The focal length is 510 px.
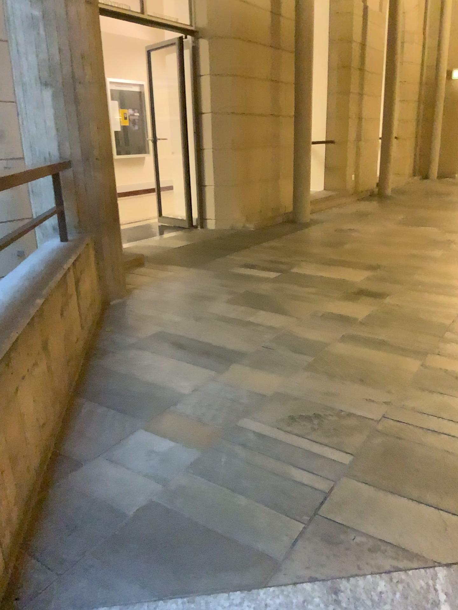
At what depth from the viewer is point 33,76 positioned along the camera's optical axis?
2848mm

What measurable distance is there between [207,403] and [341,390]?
1.88ft

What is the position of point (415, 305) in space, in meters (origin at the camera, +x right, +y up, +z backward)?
(1.18, -0.04, -3.19)

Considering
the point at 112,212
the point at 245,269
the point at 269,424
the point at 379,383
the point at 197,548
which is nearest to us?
the point at 197,548

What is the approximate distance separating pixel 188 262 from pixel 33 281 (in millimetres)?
2342

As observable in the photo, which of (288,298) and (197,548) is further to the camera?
(288,298)

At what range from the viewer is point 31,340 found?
64.3 inches

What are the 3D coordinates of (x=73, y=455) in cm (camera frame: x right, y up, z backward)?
(-54, -55, -177)

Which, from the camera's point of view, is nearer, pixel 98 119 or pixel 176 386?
pixel 176 386

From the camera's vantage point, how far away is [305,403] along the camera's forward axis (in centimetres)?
208

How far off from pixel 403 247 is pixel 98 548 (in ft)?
13.3

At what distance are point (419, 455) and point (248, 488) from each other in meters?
0.60

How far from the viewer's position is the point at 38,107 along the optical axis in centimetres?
289

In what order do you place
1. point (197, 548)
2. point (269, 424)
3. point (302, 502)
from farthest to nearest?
point (269, 424)
point (302, 502)
point (197, 548)

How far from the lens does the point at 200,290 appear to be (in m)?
3.61

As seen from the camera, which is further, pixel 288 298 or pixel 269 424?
pixel 288 298

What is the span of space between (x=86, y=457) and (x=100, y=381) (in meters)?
0.58

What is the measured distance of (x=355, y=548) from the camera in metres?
1.35

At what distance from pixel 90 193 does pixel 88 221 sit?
17 centimetres

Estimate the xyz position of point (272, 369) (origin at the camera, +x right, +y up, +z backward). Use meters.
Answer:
(0.21, -0.34, -2.39)

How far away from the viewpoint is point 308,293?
11.5 ft

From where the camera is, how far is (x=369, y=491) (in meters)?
1.55

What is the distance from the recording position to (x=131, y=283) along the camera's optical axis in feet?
12.5
